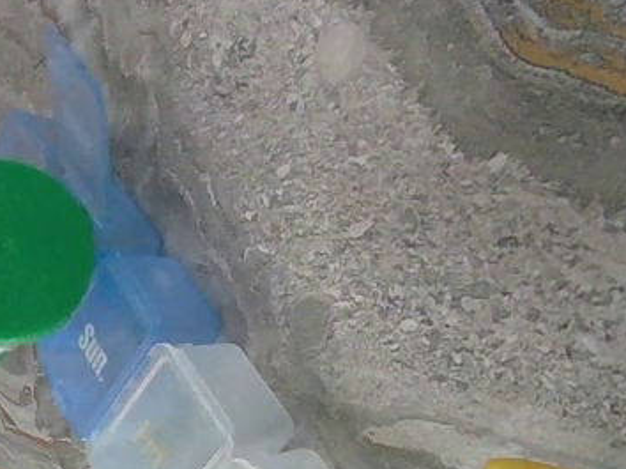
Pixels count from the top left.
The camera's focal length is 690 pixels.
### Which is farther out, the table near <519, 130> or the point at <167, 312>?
the point at <167, 312>

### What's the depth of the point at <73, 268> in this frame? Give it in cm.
about 12.8 centimeters

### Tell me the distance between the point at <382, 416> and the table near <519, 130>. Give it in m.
about 0.058 meters

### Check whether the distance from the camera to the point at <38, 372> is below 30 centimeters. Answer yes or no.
yes

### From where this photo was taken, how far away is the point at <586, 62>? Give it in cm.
about 10.8 centimeters

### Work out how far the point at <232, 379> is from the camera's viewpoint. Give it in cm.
about 14.2 centimeters

